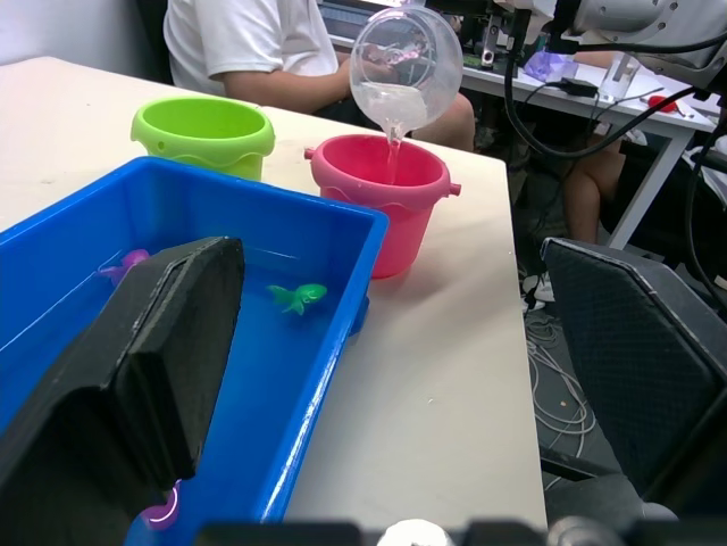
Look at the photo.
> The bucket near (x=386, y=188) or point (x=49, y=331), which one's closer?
point (x=49, y=331)
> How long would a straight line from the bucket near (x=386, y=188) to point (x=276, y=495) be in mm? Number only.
221
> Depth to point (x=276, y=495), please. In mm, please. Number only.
145
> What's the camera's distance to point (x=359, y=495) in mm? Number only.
219
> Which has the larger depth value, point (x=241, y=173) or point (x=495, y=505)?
point (x=241, y=173)
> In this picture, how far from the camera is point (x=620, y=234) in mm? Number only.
1242
